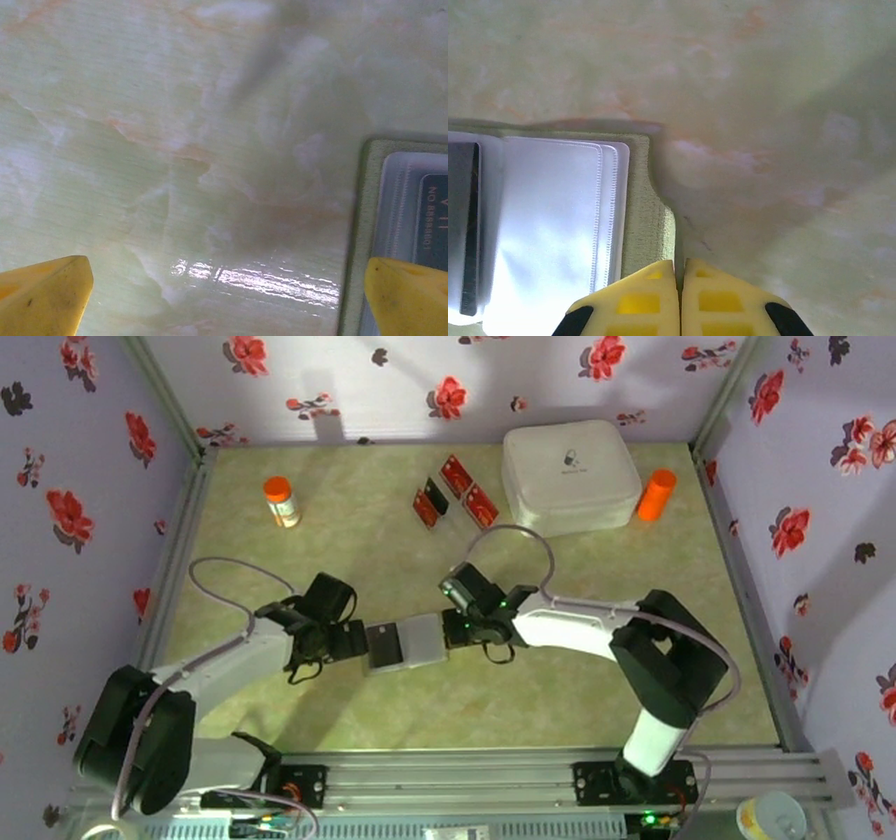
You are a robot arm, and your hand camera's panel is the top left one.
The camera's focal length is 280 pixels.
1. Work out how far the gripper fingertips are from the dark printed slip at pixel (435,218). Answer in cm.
9.3cm
